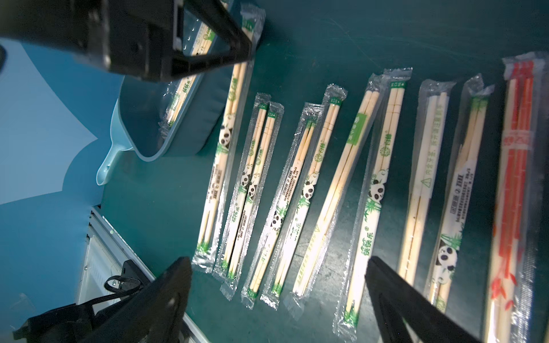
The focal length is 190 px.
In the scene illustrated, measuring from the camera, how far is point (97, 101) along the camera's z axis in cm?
42.8

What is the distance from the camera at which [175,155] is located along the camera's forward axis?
0.822 ft

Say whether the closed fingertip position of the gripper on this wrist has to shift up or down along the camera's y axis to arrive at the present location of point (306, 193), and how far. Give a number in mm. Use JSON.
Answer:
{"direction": "up", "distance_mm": 23}

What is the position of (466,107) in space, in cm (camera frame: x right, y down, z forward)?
(14.4, -4.0, 14.4)

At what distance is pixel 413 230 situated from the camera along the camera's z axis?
6.09 inches

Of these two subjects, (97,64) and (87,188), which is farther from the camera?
(87,188)

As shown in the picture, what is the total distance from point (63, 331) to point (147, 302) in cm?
32.0

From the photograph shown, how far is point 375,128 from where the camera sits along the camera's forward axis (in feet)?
0.573

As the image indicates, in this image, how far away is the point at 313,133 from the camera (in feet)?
0.667

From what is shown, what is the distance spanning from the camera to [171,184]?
325mm

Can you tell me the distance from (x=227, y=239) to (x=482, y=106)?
276mm

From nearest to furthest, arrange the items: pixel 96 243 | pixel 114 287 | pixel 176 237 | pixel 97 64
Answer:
pixel 97 64 < pixel 176 237 < pixel 114 287 < pixel 96 243

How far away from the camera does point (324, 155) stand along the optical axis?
197 millimetres

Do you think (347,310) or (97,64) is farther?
(347,310)

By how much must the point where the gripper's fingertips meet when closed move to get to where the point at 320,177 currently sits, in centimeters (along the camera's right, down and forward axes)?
(4.7, -3.9, 10.3)

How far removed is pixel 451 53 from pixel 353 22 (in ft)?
0.290

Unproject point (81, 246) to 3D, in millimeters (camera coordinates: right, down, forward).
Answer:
(-496, 197, 495)

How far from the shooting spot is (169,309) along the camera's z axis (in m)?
0.082

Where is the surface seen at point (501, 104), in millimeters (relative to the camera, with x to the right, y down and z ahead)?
(161, -40, 135)

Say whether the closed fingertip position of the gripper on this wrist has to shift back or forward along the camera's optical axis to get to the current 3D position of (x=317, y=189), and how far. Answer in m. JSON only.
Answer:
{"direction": "forward", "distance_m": 0.104}

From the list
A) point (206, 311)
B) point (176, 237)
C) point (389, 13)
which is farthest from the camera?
point (176, 237)

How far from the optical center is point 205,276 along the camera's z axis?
0.271 m

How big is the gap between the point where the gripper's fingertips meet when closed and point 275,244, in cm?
12.8

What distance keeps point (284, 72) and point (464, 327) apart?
260 millimetres

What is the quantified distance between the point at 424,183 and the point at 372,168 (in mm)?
38

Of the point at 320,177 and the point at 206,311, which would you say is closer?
the point at 320,177

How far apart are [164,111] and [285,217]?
0.281 meters
